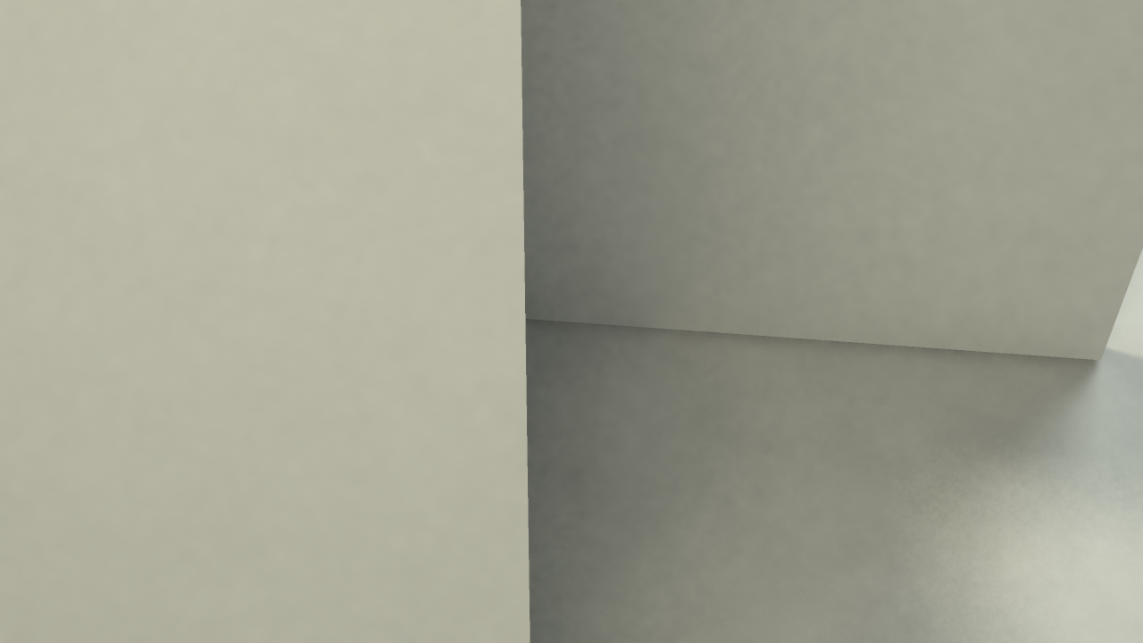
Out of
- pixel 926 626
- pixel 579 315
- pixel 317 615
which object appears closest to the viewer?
pixel 317 615

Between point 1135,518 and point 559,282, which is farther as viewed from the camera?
point 559,282

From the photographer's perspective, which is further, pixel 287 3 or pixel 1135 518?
pixel 1135 518

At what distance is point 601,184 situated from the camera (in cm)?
82.2

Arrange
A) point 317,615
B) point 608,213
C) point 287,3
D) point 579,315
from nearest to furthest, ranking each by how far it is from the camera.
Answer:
point 287,3 < point 317,615 < point 608,213 < point 579,315

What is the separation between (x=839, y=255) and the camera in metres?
0.843

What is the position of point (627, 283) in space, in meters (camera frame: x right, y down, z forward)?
(0.030, -0.021, 0.872)

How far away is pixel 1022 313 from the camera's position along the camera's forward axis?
86.1cm

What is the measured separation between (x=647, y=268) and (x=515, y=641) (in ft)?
1.193

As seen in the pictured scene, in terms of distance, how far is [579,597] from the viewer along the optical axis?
77.5 centimetres

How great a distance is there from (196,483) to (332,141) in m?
0.137

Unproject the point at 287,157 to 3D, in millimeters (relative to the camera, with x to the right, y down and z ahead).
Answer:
(-66, -38, 374)

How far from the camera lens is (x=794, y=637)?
2.498ft

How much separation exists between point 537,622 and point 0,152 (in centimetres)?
45.2

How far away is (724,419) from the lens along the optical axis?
0.854m

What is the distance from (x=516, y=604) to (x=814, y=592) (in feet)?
0.988

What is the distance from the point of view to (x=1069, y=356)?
0.883 m

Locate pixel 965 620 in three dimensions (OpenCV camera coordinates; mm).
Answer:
(189, 143, 769)

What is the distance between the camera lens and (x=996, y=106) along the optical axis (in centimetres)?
76.4

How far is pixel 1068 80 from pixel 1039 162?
5.0cm

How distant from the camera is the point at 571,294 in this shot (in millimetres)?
882

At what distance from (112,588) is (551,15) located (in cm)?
36.3

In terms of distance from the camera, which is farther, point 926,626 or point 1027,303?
point 1027,303
